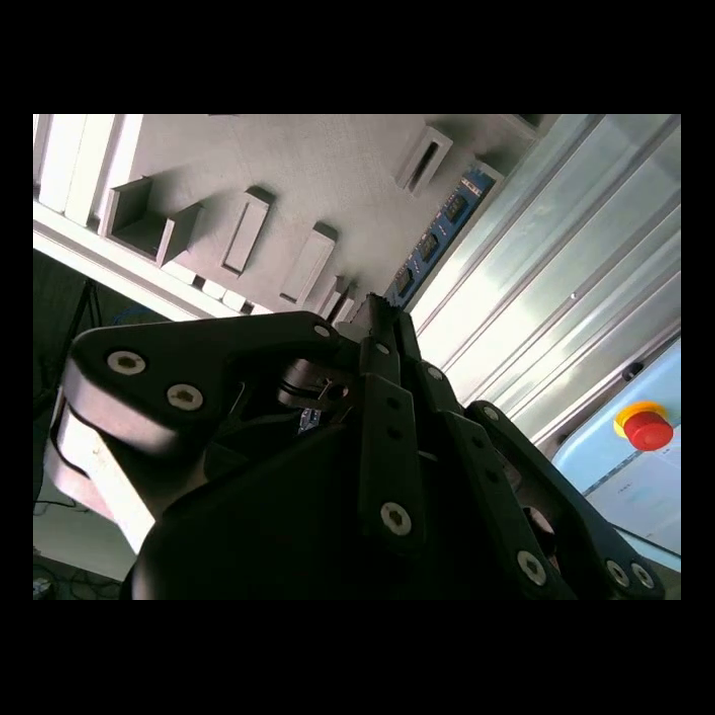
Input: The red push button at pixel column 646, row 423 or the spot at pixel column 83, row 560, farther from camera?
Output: The spot at pixel column 83, row 560.
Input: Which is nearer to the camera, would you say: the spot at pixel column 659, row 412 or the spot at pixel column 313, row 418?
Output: The spot at pixel column 313, row 418.
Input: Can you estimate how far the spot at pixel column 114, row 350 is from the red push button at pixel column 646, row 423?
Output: Around 339 millimeters.
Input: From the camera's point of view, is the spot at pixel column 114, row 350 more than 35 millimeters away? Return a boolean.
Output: True
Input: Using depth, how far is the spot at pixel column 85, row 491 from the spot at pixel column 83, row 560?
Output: Around 2320 millimeters.
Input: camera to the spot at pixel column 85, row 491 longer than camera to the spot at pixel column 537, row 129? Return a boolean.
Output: False
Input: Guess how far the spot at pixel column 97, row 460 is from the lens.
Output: Around 73 millimeters.
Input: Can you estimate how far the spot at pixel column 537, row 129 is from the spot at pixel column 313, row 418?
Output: Around 187 millimeters.
